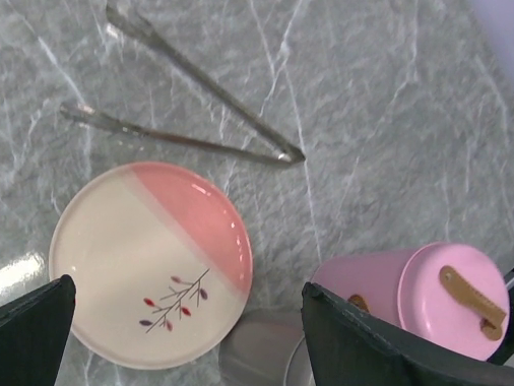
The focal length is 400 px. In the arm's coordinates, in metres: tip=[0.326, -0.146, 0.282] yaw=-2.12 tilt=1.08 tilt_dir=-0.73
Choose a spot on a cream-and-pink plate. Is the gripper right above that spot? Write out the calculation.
Cream-and-pink plate: at (150, 242)
Where the gripper would land: (113, 301)
Offset right in the image ~ 0.035 m
Offset up in the image ~ 0.061 m
Image right, in the arm's axes = (cos(yaw), sin(yaw)) = (cos(-2.12), sin(-2.12)) = (-0.522, -0.853)
Image up, in the arm's axes = (-sin(yaw), cos(yaw)) = (0.853, -0.522)
Move = offset right * image right + offset up * image up = 0.035 * (-0.522, -0.853) + 0.061 * (0.853, -0.522) = (0.034, -0.062) m
Target = tip + move = (0.326, -0.146) + (0.034, -0.062) = (0.360, -0.208) m
Length of the move = sqrt(0.034**2 + (-0.062)**2) = 0.071 m
Lined up (within 0.02 m)? 0.071 >= 0.02, so no
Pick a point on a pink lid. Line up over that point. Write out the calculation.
Pink lid: at (431, 315)
Where the gripper would land: (113, 301)
Offset right in the image ~ 0.241 m
Offset up in the image ~ -0.010 m
Image right, in the arm's axes = (cos(yaw), sin(yaw)) = (cos(-2.12), sin(-2.12)) = (-0.522, -0.853)
Image up, in the arm's axes = (-sin(yaw), cos(yaw)) = (0.853, -0.522)
Move = offset right * image right + offset up * image up = 0.241 * (-0.522, -0.853) + (-0.010) * (0.853, -0.522) = (-0.134, -0.200) m
Target = tip + move = (0.326, -0.146) + (-0.134, -0.200) = (0.192, -0.346) m
Length of the move = sqrt((-0.134)**2 + (-0.200)**2) = 0.241 m
Already lined up (within 0.02 m)? 0.241 >= 0.02, so no
